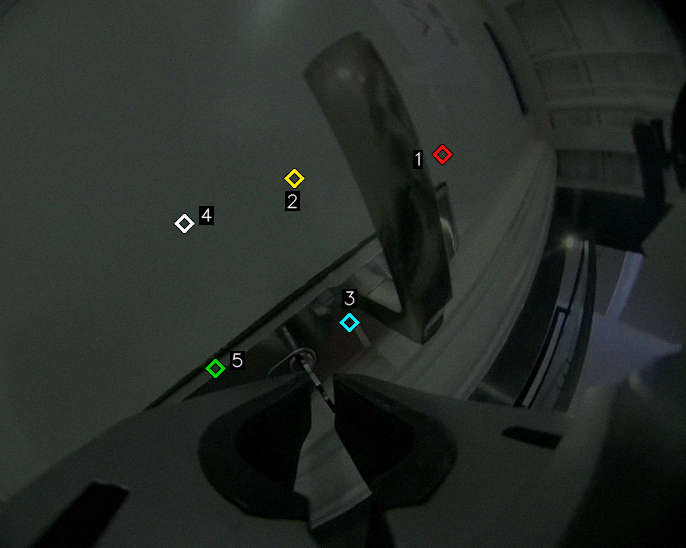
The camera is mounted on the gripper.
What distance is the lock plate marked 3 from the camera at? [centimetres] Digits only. 12.4
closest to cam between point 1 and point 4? point 4
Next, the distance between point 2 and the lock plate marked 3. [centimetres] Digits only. 9.3
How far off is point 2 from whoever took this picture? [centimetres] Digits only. 9.8
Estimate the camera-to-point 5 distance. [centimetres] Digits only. 8.8
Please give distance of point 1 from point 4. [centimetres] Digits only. 21.3
